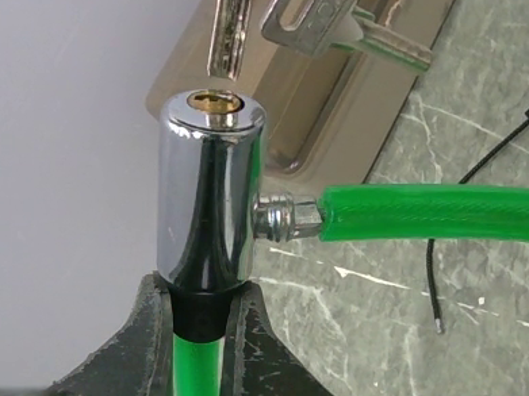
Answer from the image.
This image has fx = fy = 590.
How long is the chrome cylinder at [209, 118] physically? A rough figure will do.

Somewhere around 43 mm.

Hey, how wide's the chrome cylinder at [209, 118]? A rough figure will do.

It measures about 20 mm.

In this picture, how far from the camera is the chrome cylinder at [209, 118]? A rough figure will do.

I'd estimate 116 mm.

